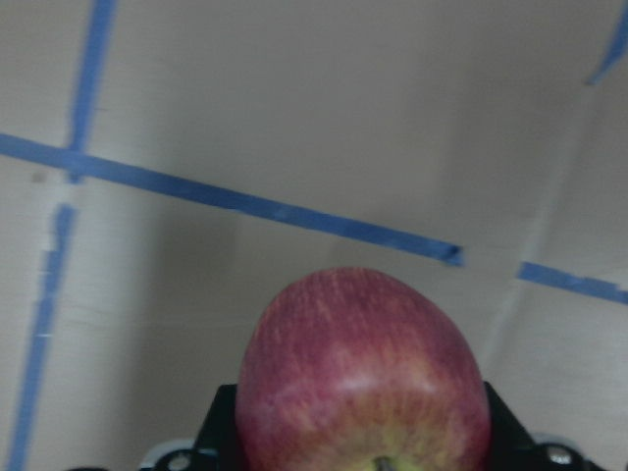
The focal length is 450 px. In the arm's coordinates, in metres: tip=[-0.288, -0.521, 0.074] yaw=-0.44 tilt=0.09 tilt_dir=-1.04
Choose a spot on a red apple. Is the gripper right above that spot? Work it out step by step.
Red apple: pixel (360, 380)
Spot straight below the gripper: (351, 400)
Gap right in the picture ≈ -0.003 m
Gap up in the picture ≈ 0.024 m
Picture right, in the arm's axes = (cos(yaw), sin(yaw)) = (cos(-0.44), sin(-0.44)) = (0.905, -0.426)
Picture up, in the arm's axes = (-sin(yaw), cos(yaw)) = (0.426, 0.905)
Move = gap right * picture right + gap up * picture up = -0.003 * (0.905, -0.426) + 0.024 * (0.426, 0.905) = (0.008, 0.023) m
Goal = tip + move = (-0.288, -0.521) + (0.008, 0.023) = (-0.280, -0.498) m
Distance to move = sqrt(0.008^2 + 0.023^2) = 0.024 m
Lined up (within 0.02 m)? 0.024 >= 0.02, so no
